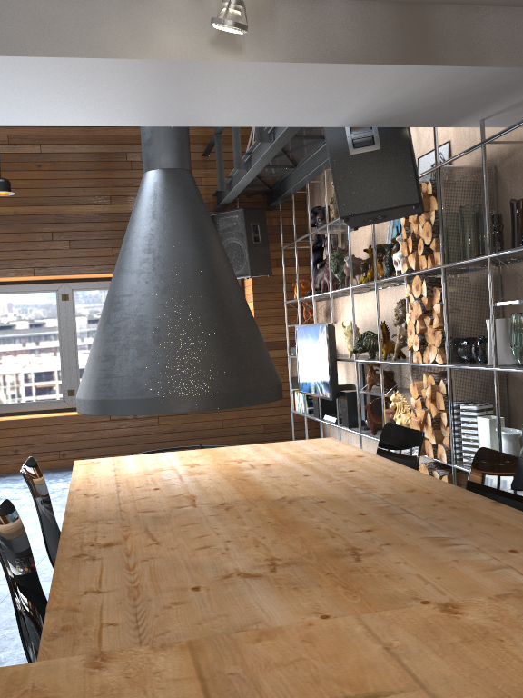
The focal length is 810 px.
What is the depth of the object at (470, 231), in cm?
449.7
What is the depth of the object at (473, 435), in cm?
455.6
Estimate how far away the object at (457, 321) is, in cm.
472.5
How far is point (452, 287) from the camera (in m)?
4.788
